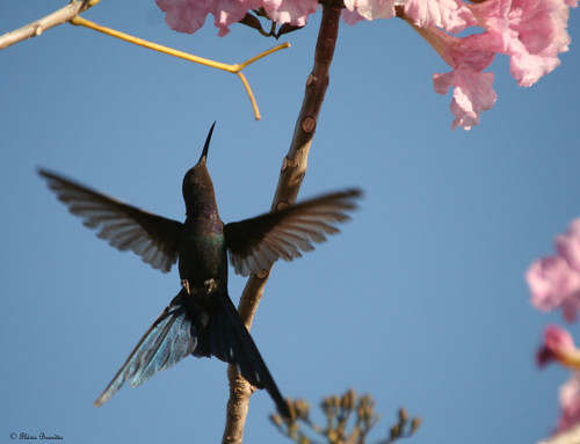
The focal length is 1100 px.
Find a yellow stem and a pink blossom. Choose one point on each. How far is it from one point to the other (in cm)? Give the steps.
Yellow stem: pixel (185, 53), depth ≈ 55.6 cm
Pink blossom: pixel (464, 73), depth ≈ 57.4 cm
Offset across the image ≈ 14.5 cm
Depth offset = 57.4 - 55.6 = 1.8 cm
Distance = √(offset across the image² + depth offset²) = √(14.5² + 1.8²) = 14.6 cm
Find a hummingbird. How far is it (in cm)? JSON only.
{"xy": [203, 267], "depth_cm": 64.0}
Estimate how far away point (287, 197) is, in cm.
56.9
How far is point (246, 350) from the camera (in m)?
0.60
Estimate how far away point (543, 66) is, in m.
0.56
